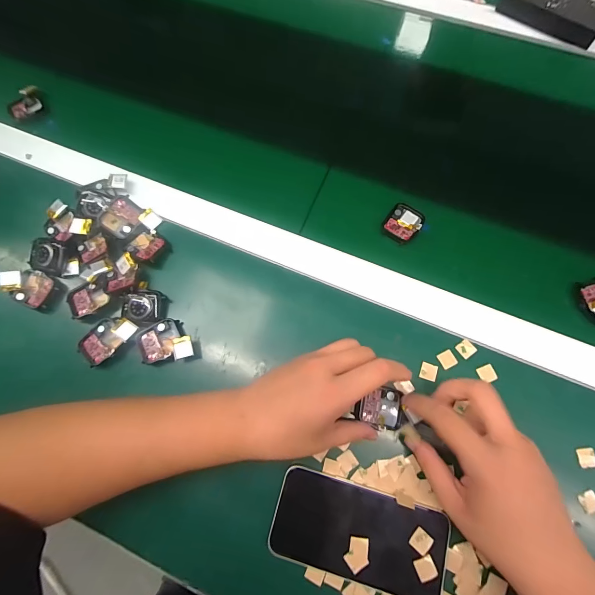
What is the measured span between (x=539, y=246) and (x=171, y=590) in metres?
0.626

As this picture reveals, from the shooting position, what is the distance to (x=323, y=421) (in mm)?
256

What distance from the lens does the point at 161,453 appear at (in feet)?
0.845

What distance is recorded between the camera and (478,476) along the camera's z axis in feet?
0.760

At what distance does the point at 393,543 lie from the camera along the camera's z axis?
275 mm

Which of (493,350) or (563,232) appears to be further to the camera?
(563,232)

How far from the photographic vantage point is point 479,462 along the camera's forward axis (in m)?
0.234

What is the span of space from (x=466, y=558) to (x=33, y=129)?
700 mm

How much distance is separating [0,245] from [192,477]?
0.505 meters

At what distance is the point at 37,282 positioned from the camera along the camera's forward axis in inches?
13.97

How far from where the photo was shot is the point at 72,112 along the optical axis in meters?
0.503

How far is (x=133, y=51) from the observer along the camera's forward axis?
1.943ft

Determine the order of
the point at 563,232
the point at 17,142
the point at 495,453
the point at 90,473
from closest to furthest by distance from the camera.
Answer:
the point at 495,453 < the point at 90,473 < the point at 17,142 < the point at 563,232

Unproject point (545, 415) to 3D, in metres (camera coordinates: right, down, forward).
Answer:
(0.234, 0.111, 0.308)

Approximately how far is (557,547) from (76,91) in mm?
769

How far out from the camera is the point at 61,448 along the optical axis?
256mm

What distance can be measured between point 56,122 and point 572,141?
79.7cm

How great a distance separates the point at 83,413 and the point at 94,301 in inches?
4.86

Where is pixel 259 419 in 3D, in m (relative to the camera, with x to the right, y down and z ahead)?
(-0.029, 0.094, 0.251)

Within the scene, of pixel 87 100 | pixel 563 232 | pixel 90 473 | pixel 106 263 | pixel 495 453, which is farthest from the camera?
pixel 563 232

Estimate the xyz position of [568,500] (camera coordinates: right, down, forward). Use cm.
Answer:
(24.0, 17.9, 28.9)

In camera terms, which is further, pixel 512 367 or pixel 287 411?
pixel 512 367

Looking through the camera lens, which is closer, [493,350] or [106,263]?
[493,350]
